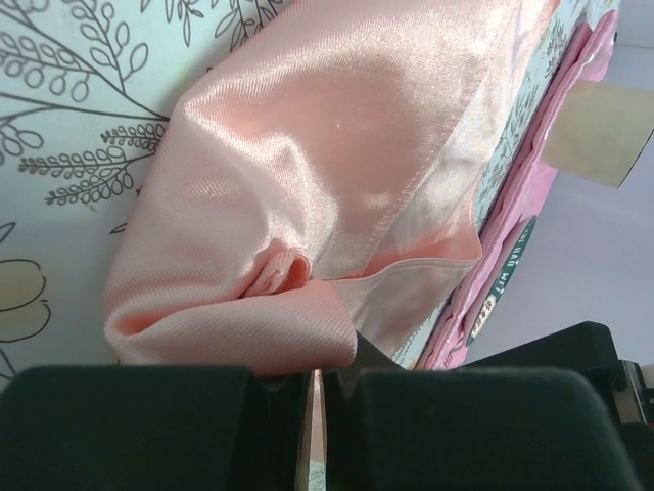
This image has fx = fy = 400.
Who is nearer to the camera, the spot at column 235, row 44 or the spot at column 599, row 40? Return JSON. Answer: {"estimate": "spot at column 235, row 44"}
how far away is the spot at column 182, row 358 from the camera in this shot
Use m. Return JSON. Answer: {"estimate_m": 0.08}
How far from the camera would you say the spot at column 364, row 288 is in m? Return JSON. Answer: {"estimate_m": 0.19}
